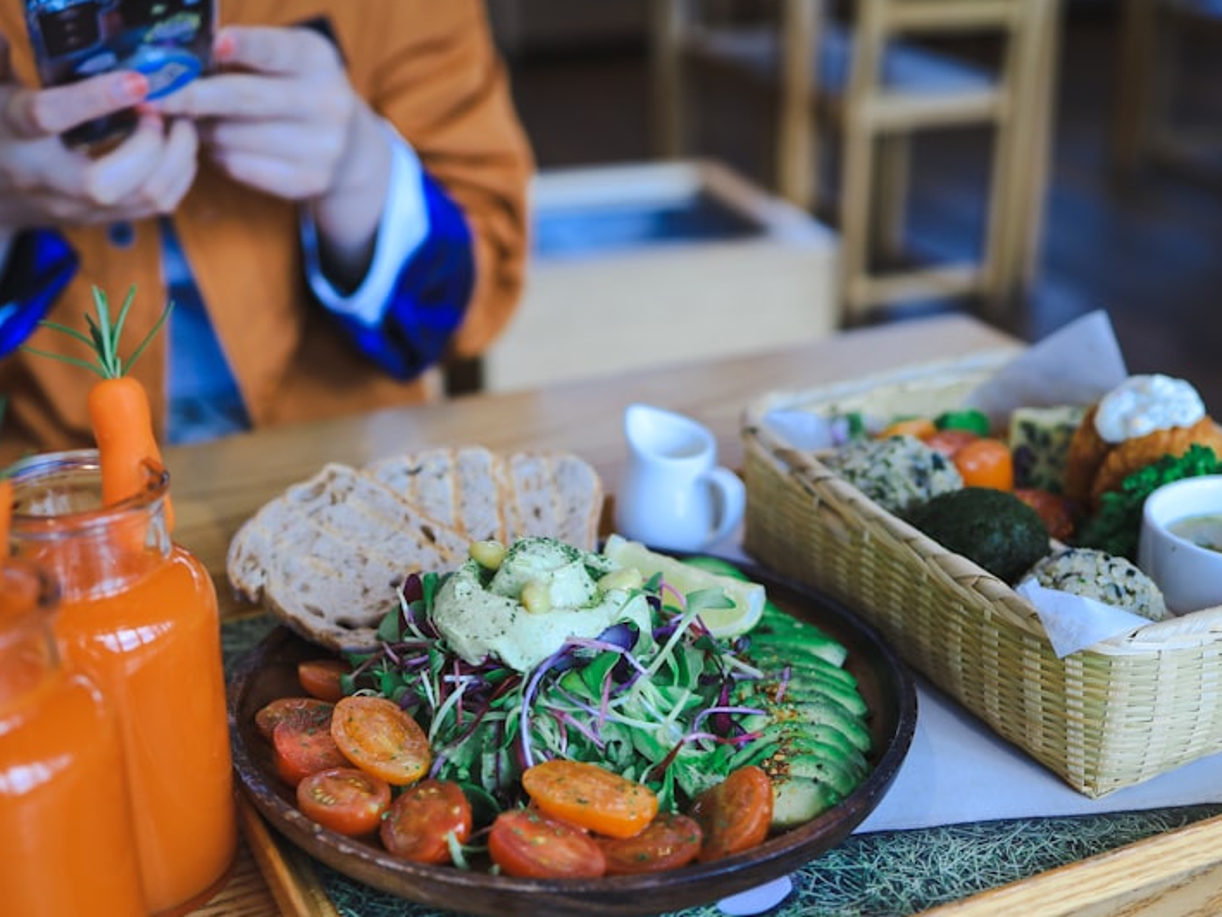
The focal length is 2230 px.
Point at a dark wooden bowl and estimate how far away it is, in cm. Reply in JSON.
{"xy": [581, 892], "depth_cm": 69.9}
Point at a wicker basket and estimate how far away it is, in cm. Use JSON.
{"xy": [1007, 640], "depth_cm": 81.3}
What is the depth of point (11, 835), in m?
0.632
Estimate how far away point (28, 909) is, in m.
0.642
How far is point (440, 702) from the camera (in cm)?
78.0
